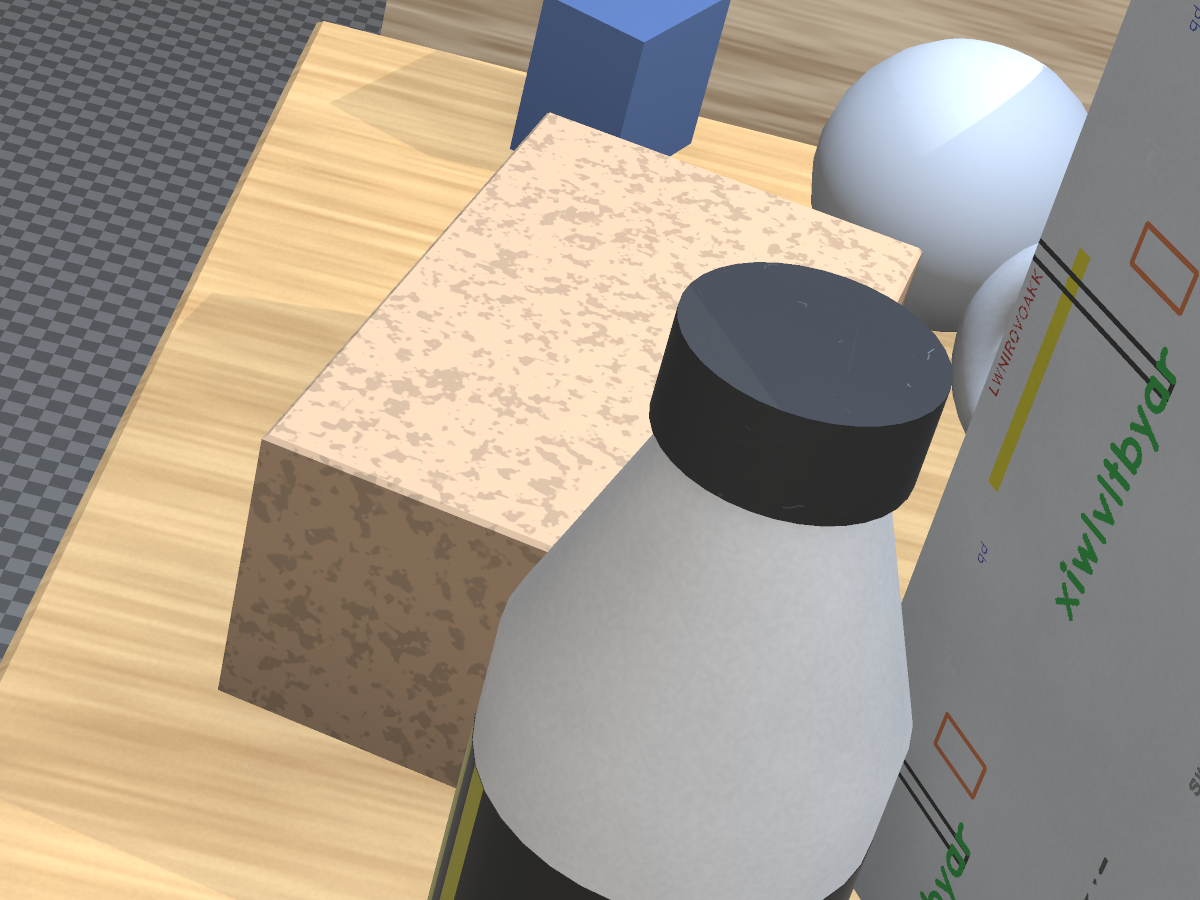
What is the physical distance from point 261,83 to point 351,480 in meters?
1.981

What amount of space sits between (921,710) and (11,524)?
1.413 m

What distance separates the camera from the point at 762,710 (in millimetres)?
262

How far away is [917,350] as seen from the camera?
26.1 centimetres

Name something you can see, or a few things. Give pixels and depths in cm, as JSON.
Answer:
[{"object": "ball", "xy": [949, 162], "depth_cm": 52.8}]

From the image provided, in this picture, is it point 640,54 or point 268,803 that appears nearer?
point 268,803

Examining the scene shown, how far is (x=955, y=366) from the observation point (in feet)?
1.590

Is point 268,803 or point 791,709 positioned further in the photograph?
point 268,803

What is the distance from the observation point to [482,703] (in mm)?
286

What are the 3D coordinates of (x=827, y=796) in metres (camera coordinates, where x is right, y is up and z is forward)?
(0.025, -0.038, 0.268)

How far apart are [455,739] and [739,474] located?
0.168 m

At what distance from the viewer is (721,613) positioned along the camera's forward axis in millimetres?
259

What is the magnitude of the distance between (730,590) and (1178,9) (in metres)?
0.118

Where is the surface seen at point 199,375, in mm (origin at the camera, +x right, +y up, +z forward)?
(-81, 15, 495)

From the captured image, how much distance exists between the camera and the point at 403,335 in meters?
0.421

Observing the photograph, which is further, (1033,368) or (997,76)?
(997,76)

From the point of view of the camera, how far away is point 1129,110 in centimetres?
33.6

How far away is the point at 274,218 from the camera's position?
549 millimetres
